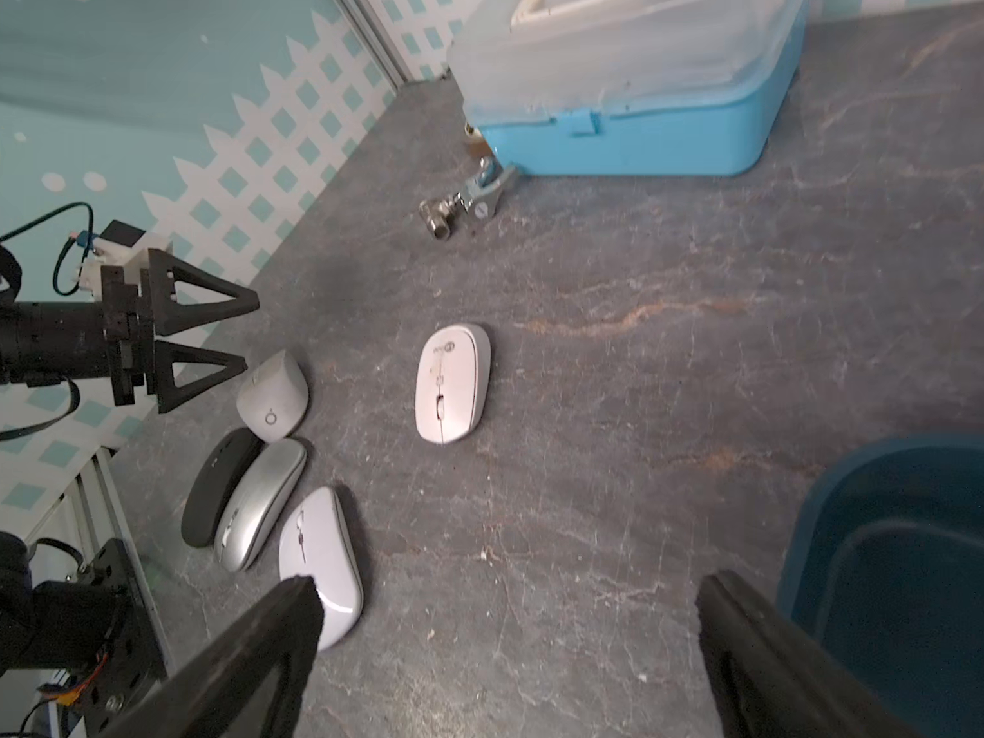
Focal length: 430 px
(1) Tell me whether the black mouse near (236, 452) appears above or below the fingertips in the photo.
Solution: Above.
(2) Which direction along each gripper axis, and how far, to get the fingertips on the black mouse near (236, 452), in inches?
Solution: left by 11; down by 7; forward by 11
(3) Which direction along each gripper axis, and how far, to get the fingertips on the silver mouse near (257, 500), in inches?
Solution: left by 9; down by 7; forward by 9
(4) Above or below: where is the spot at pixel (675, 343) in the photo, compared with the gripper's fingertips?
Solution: Above.
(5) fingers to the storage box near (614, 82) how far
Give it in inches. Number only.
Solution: 13
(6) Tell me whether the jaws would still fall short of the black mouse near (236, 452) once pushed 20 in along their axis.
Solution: Nope.
